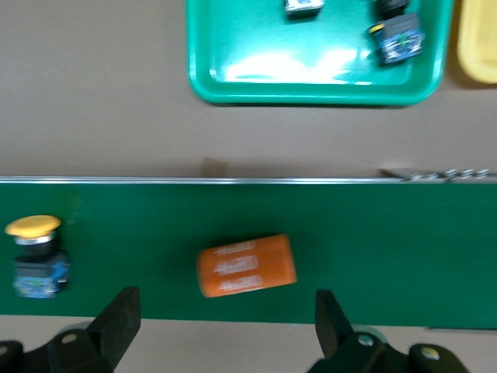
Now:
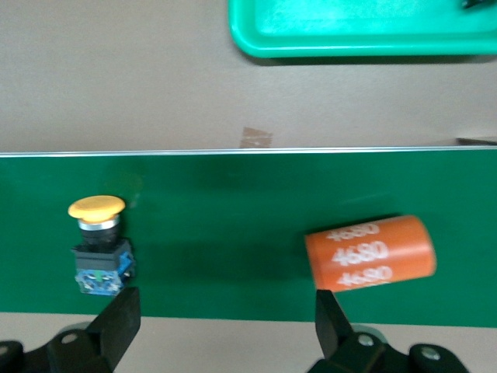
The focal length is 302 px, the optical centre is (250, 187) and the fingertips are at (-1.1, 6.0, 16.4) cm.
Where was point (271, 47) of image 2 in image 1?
[224, 93]
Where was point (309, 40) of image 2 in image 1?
[257, 89]
